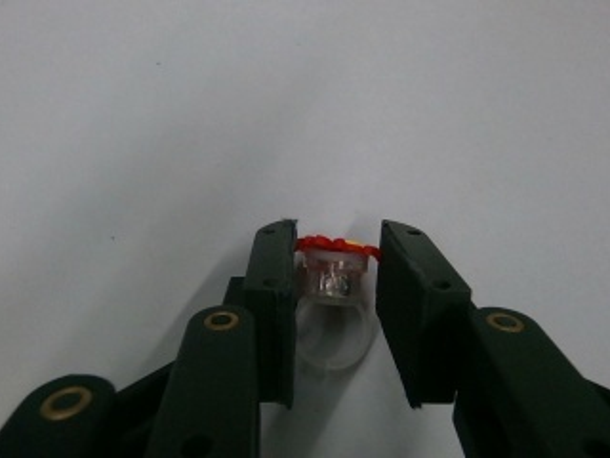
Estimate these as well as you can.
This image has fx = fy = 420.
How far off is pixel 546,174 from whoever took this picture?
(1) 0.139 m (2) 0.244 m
1
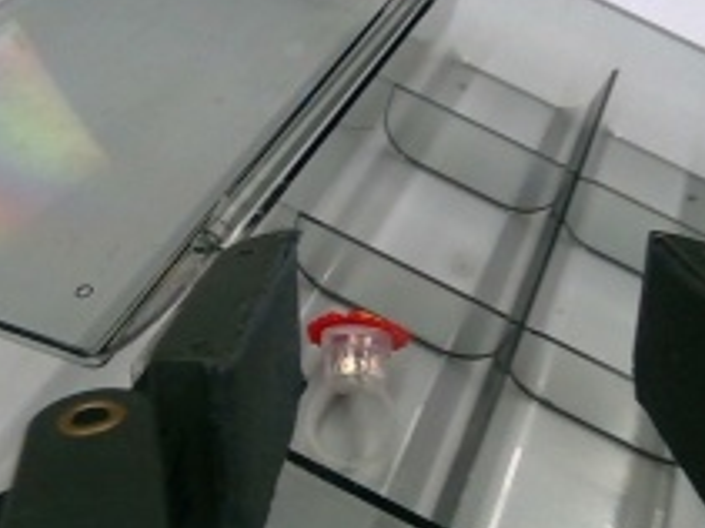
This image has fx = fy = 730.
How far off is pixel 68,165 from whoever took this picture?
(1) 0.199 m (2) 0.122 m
1
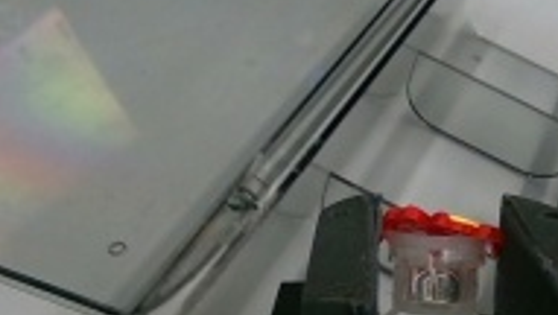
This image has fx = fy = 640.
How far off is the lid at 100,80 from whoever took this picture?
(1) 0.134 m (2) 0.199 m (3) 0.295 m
2
